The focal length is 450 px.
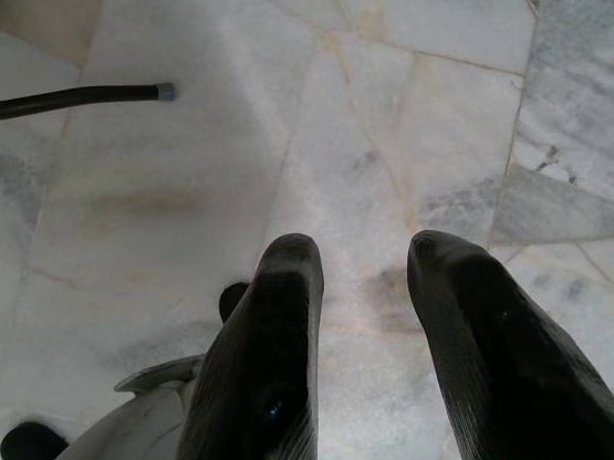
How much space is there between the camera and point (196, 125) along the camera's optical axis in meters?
0.674

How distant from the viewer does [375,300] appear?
658 mm

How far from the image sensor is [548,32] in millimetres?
682

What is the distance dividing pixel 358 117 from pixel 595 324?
1.555 feet

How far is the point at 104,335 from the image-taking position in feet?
2.154

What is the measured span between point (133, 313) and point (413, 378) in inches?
16.47

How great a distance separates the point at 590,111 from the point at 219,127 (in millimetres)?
577

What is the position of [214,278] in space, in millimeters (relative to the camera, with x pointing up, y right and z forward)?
(-70, -136, 660)

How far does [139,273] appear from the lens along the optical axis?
66.1cm

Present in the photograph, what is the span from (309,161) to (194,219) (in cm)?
19.2

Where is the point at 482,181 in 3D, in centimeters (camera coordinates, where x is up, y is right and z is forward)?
(7.4, 26.9, 67.0)

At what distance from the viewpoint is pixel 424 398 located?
0.647m

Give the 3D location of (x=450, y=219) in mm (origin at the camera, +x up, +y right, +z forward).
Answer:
(16, 217, 667)

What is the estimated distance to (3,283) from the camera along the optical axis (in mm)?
664

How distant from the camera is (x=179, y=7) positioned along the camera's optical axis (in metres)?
0.686

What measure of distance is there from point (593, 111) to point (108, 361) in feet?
2.710

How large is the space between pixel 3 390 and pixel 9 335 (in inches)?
3.07

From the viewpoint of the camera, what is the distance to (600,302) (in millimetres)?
661
